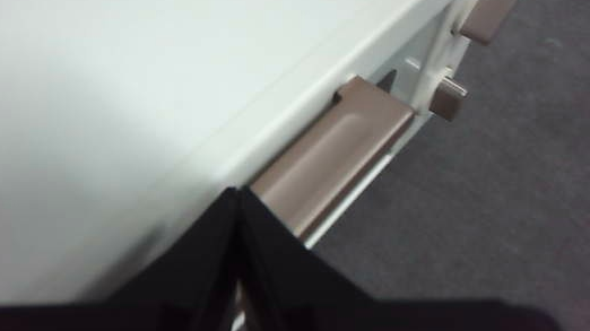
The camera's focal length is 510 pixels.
1. How much more must the gripper move forward for its fingers to be level with the tan bar handle? Answer in a sentence.
The tan bar handle lies ahead of the gripper tips, along the gripper axis, by 46 mm.
2. To get my fingers lined up with the tan bar handle, which way and how far do I move sideways? Answer in a sentence.
The lateral move that lines the hand up with the tan bar handle is 22 mm right.
